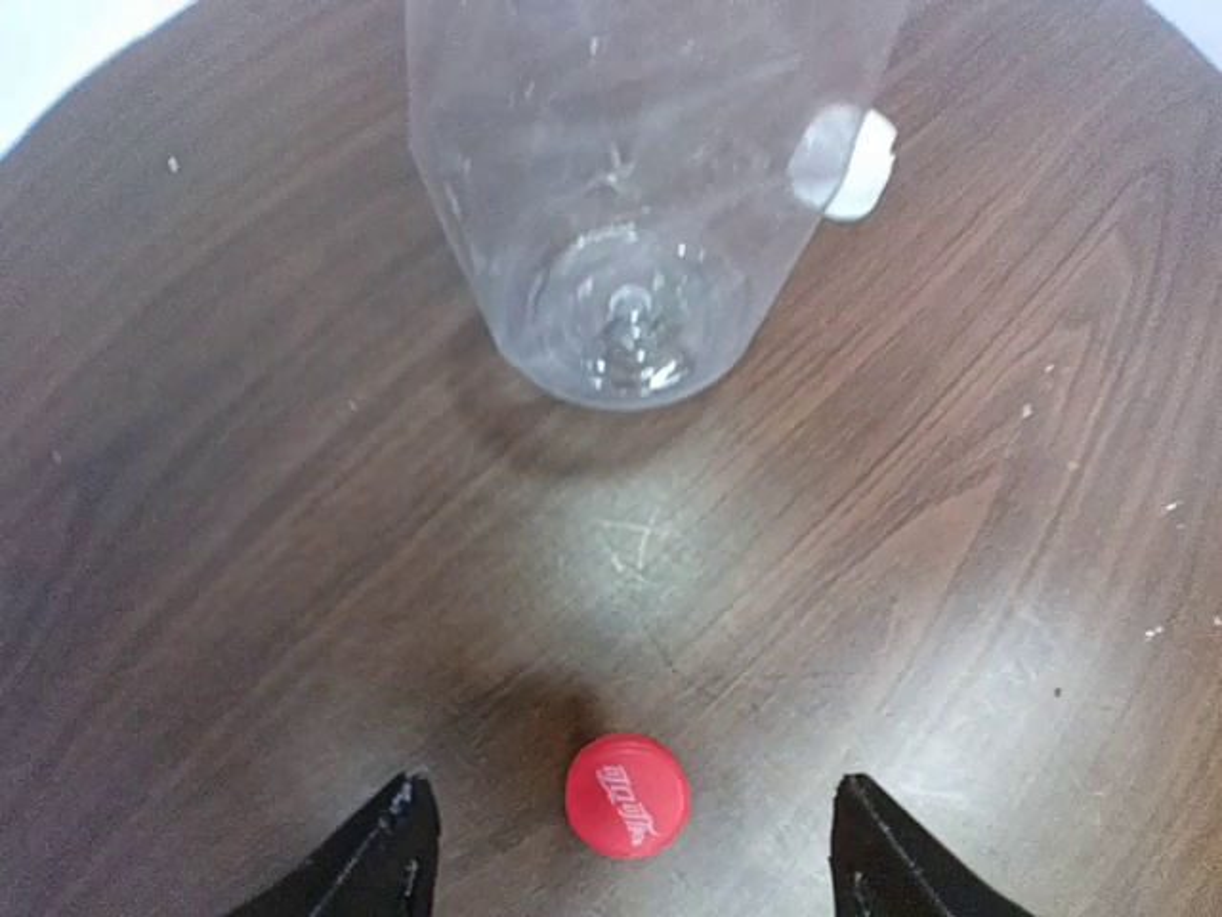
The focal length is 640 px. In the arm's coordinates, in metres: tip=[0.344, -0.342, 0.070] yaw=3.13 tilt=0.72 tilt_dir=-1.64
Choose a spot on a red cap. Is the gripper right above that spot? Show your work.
Red cap: at (625, 788)
Going straight down, the gripper lands at: (624, 768)
Gap right in the image ≈ 0.000 m
Gap up in the image ≈ -0.004 m
Image right, in the arm's axes = (cos(yaw), sin(yaw)) = (cos(3.13), sin(3.13)) = (-1.000, 0.012)
Image up, in the arm's axes = (-sin(yaw), cos(yaw)) = (-0.012, -1.000)
Move = gap right × image right + gap up × image up = 0.000 × (-1.000, 0.012) + (-0.004) × (-0.012, -1.000) = (0.000, 0.004) m
New position = tip + move = (0.344, -0.342) + (0.000, 0.004) = (0.344, -0.338) m
Length of the move = √(0.000² + 0.004²) = 0.004 m
Lined up (within 0.02 m)? 0.004 < 0.02, so yes
